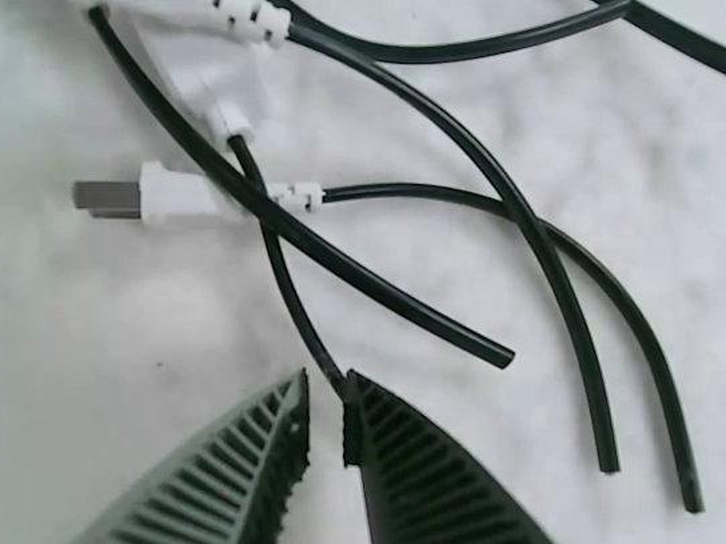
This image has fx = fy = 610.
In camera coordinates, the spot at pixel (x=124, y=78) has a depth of 132 mm.
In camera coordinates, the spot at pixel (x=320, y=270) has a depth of 131 mm.
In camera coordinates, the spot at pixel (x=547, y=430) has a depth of 132 mm.
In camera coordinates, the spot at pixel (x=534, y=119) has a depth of 136 mm.
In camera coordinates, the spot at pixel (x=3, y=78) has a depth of 132 mm.
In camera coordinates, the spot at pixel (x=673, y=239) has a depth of 135 mm.
